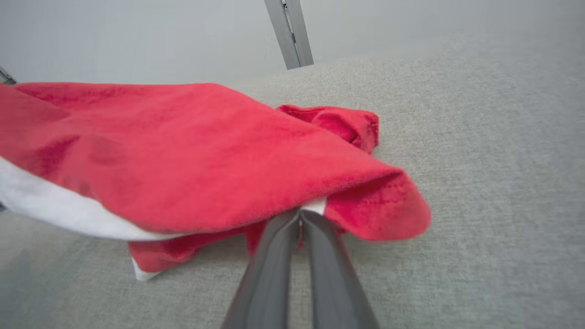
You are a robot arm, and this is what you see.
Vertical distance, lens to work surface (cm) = 12
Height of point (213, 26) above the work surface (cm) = 2
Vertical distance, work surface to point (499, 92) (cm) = 0
